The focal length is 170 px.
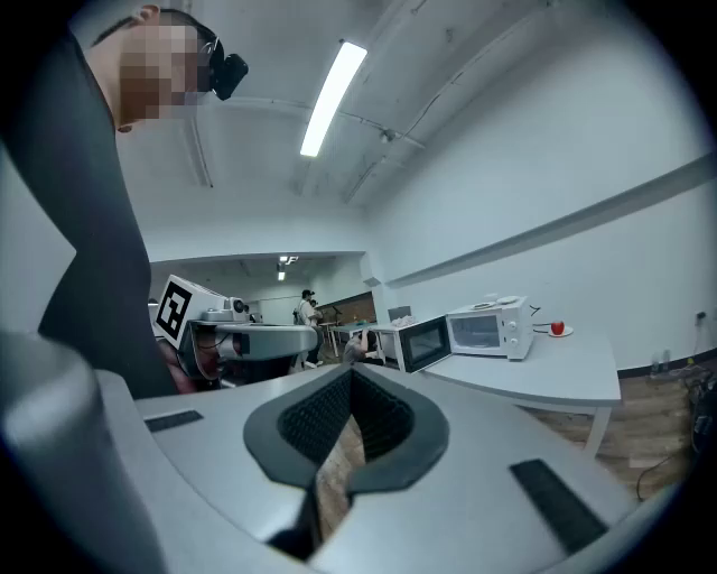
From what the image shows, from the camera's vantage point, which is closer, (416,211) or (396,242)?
(416,211)

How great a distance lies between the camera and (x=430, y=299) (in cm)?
242.3

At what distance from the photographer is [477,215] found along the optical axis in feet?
5.021

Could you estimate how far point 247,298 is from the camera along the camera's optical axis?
196.49 inches

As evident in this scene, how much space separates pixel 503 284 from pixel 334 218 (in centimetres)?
280.7

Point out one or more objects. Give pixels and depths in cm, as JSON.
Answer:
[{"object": "microwave", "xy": [486, 332], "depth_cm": 93.6}]

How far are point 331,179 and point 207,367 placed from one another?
126.75 inches

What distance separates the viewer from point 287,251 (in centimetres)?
251.7

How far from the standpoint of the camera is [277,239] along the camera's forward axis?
247.6cm

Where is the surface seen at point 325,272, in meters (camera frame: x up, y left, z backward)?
(0.340, 1.079, -5.667)

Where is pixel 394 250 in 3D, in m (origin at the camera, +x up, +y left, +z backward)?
(0.551, -0.638, -2.804)

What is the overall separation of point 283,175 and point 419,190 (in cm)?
218.8

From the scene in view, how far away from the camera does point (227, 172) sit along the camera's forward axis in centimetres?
198.1

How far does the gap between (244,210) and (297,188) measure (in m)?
1.018

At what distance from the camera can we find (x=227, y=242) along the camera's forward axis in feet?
6.974

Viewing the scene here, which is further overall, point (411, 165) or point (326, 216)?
point (326, 216)

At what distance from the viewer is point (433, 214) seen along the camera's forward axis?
6.712 feet

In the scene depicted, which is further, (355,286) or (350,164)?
(355,286)
